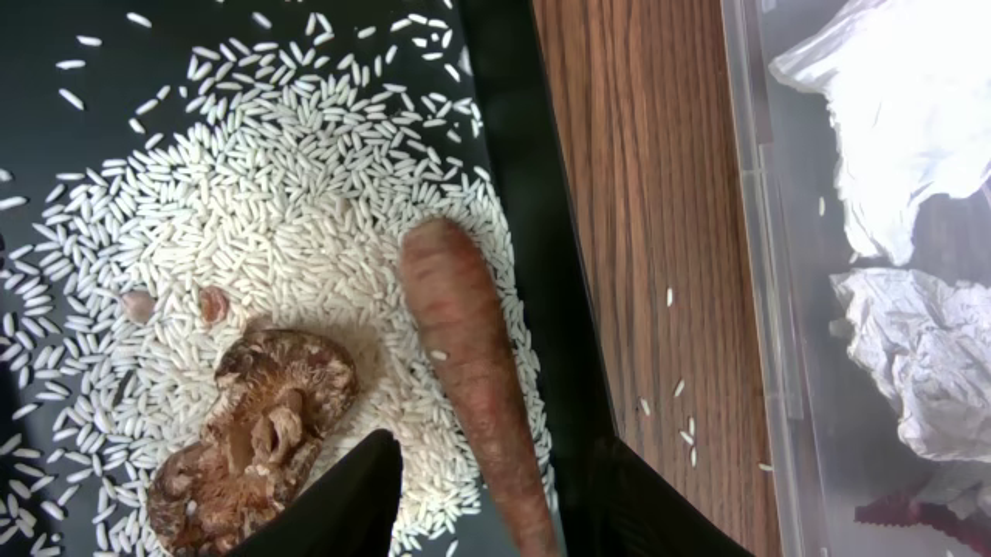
Operator: What planar move lines the claw up with the black tray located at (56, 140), no forward motion? Tell me briefly.
Robot: Adjust 12.4 centimetres to the left and 4.6 centimetres up.
Operator: From the hand camera, give the carrot's vertical offset from the gripper centerline. Tell me briefly.
Robot: Go 0.1 centimetres up.
Operator: Tell me the sideways offset of the carrot relative to the end effector. Tell me briefly.
Robot: 1.2 centimetres to the left.
Operator: What's the remaining forward stroke to the carrot? Tell me briefly.
Robot: Looks like 6.1 centimetres.
